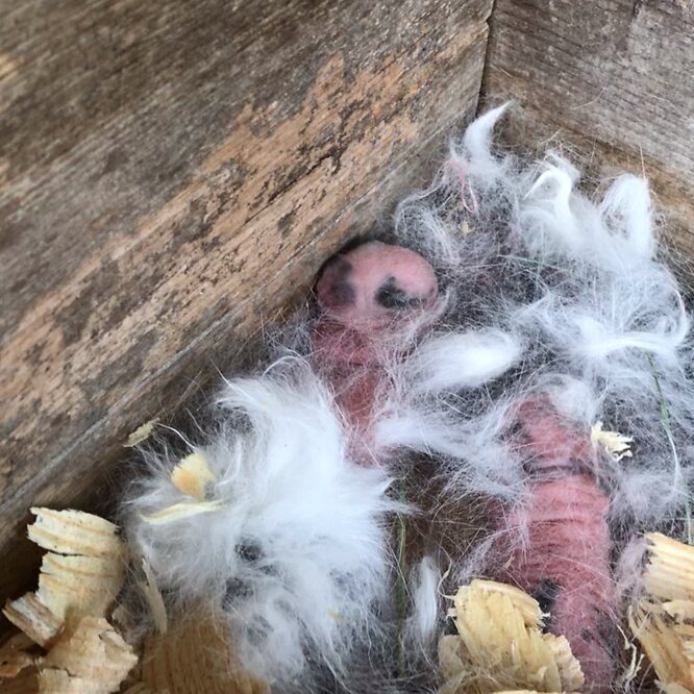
<question>Planning a pinch grasp: is the wood shaving located at 503,645 narrower than the 13 mm finger gap?</question>
<answer>no</answer>
<question>Measure the width of the pink hairless baby rabbit located at 565,541 from the image. In millimetres, please. Answer in a sentence.</question>
<answer>A gripper closing on the pink hairless baby rabbit located at 565,541 needs an opening of about 27 mm.</answer>
<question>In this picture, how far from the camera is the pink hairless baby rabbit located at 565,541? In millimetres, please. Answer in a sentence.</question>
<answer>The z-distance from the camera to the pink hairless baby rabbit located at 565,541 is 375 mm.</answer>
<question>Report the depth value at the wood shaving located at 503,645. In millimetres, please. Answer in a sentence.</question>
<answer>The wood shaving located at 503,645 has a depth from the camera of 359 mm.</answer>
